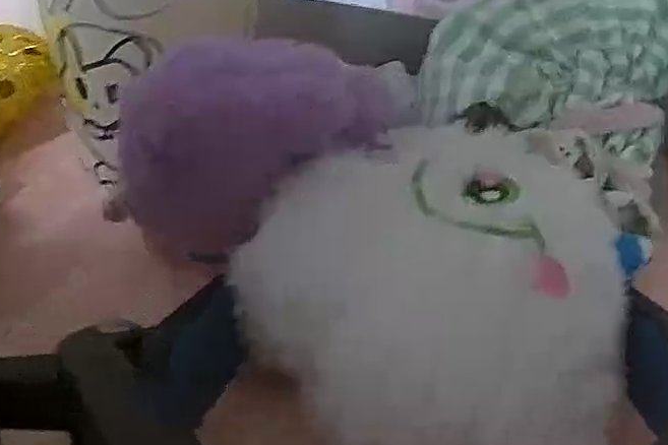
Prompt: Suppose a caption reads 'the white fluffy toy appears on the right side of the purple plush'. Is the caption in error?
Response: No.

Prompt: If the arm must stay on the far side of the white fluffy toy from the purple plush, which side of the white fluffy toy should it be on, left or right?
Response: Right.

